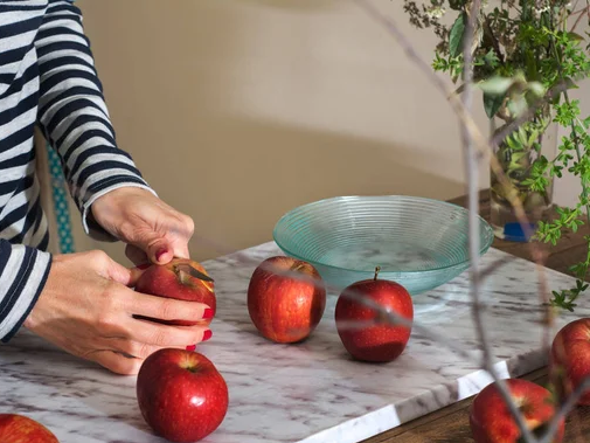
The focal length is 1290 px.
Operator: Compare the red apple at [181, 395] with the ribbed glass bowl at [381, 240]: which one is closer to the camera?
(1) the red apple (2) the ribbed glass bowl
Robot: (1)
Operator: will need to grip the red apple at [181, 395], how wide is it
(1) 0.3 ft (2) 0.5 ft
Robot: (1)
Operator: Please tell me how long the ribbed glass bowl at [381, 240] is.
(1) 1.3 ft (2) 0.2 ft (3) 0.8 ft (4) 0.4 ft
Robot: (3)
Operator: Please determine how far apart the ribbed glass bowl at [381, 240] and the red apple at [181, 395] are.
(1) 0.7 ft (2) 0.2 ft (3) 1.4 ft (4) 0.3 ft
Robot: (3)
